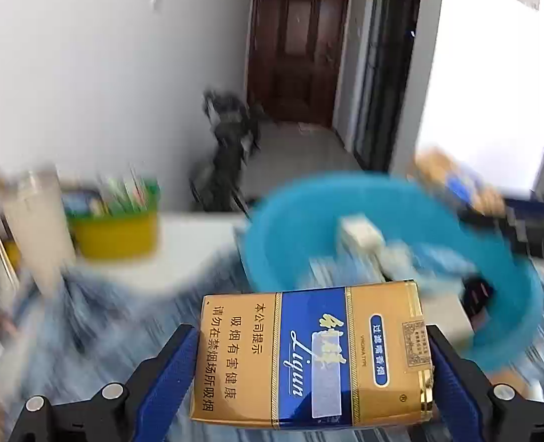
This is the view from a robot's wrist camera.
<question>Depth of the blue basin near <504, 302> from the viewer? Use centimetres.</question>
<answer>About 28.3 centimetres from the camera.</answer>
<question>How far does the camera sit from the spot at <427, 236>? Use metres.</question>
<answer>Roughly 0.429 metres from the viewpoint.</answer>
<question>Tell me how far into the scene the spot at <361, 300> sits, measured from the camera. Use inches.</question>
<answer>4.2 inches.</answer>
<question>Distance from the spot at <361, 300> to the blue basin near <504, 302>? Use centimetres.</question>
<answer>Just about 31.0 centimetres.</answer>
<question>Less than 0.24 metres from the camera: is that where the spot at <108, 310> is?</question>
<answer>no</answer>
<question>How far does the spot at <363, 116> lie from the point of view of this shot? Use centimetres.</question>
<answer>About 299.1 centimetres from the camera.</answer>
